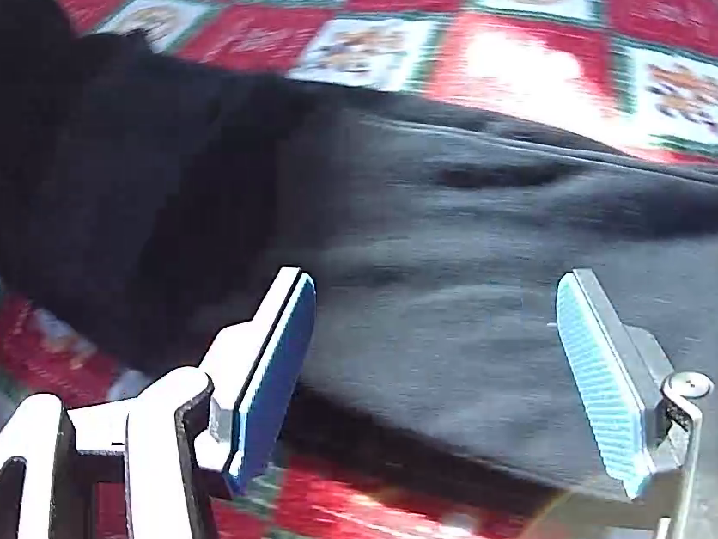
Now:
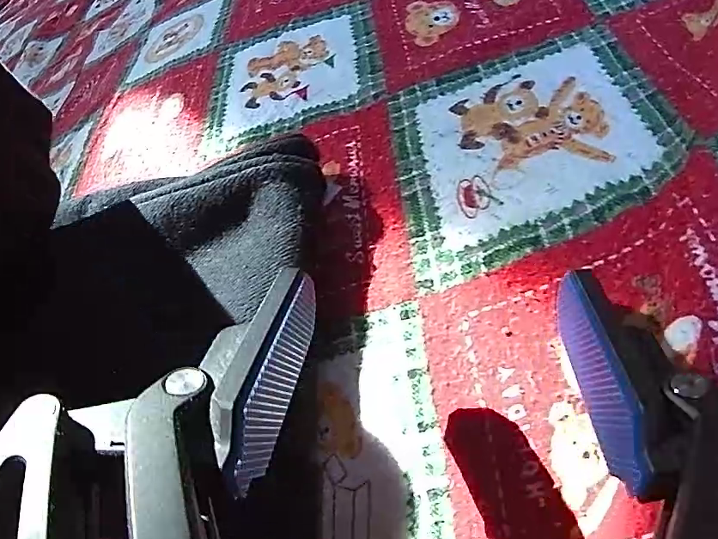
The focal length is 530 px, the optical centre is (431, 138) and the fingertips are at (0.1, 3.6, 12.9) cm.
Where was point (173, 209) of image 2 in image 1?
[663, 187]
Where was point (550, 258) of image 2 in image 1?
out of view
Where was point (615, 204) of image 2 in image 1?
out of view
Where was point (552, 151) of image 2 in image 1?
out of view
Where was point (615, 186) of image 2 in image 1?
out of view
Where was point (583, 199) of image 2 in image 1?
out of view
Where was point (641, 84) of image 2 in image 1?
out of view
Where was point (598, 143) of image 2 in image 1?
out of view
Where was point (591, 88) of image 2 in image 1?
out of view
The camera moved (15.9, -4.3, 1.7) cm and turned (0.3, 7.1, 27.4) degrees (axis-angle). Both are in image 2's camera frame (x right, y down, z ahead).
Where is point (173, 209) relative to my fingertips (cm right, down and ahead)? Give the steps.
In image 1: (663, 187)
Lens distortion: too large to triangulate
Estimated depth ≈ 17.9 cm
Right of the camera ≈ -9.6 cm
Down from the camera ≈ 2.6 cm
Offset = (right, down, depth) - fingertips = (-9.6, 2.6, 17.9) - (0.1, 3.6, 12.9) = (-9.7, -1.0, 5.0) cm
Between the fingers? no
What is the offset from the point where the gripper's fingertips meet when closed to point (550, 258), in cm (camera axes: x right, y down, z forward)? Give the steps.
In image 1: out of view, so can't triangulate
Estimated depth ≈ 14.3 cm
Right of the camera ≈ 3.3 cm
Down from the camera ≈ 3.4 cm
Offset = (right, down, depth) - fingertips = (3.3, 3.4, 14.3) - (0.1, 3.6, 12.9) = (3.2, -0.2, 1.4) cm
Between the fingers? maybe
